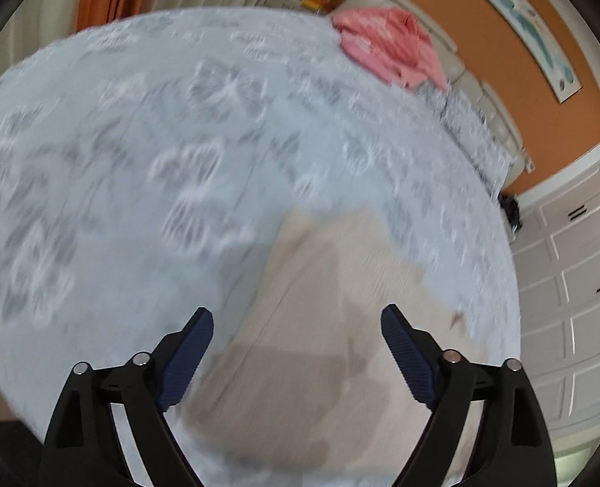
Give me the depth of the spot at pixel 451,206. No need to be exact.

Looks like 54 centimeters.

How far from the spot at pixel 263,108 is the spot at pixel 451,206? No need to be exact.

I'd say 52 centimeters.

Quick one: depth of the spot at pixel 177,353? No need to be exact.

Depth: 7 centimeters.

